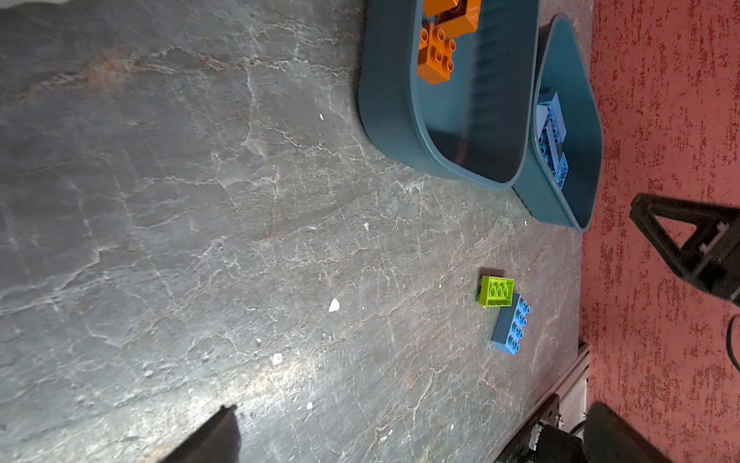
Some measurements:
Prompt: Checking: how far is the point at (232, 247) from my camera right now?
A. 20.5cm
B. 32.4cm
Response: A

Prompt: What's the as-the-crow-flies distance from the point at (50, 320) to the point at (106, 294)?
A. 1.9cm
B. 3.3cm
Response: A

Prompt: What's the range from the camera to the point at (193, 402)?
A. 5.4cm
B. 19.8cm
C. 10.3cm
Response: B

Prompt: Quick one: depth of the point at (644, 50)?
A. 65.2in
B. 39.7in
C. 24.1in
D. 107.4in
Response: C

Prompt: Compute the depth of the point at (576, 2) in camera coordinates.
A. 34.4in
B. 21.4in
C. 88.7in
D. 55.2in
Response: B

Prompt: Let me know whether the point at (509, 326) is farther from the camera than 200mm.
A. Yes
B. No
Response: A

